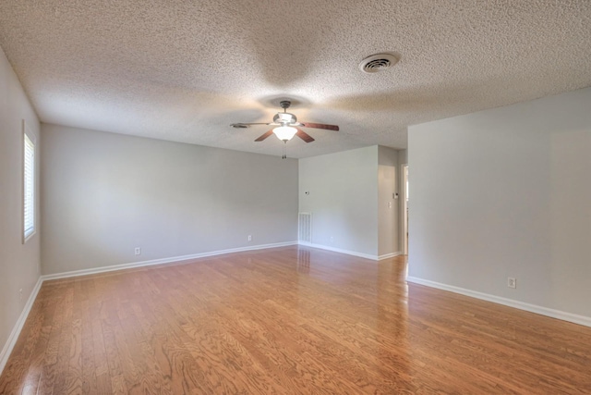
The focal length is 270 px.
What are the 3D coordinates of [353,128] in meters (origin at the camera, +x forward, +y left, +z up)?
(4.19, -0.91, 1.09)

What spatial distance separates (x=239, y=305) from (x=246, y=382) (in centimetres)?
134

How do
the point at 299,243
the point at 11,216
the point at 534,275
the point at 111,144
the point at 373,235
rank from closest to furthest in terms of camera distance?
the point at 11,216 < the point at 534,275 < the point at 111,144 < the point at 373,235 < the point at 299,243

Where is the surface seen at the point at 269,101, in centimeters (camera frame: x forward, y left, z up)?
(305, 30, 111)

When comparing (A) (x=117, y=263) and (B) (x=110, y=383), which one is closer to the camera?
(B) (x=110, y=383)

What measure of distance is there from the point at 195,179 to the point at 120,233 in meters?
1.65

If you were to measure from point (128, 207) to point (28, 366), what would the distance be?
10.2 ft

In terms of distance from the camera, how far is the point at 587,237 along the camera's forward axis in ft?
8.70

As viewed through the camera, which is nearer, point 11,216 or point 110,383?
point 110,383

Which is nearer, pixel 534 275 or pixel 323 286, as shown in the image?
pixel 534 275

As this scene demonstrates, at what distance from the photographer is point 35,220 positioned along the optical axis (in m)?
3.58

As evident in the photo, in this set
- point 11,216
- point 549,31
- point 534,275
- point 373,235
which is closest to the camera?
point 549,31

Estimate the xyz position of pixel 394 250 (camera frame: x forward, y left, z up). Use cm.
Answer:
(588, -220, -117)

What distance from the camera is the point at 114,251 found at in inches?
181

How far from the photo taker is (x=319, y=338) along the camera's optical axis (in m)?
2.41

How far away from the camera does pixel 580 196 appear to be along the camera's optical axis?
270cm

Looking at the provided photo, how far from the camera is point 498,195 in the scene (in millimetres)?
3230

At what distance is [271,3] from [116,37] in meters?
1.16

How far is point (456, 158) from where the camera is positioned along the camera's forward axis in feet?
11.8

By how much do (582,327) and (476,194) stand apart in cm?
161

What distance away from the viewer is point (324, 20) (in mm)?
1694

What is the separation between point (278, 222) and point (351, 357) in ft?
16.2

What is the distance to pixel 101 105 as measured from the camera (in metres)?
3.25
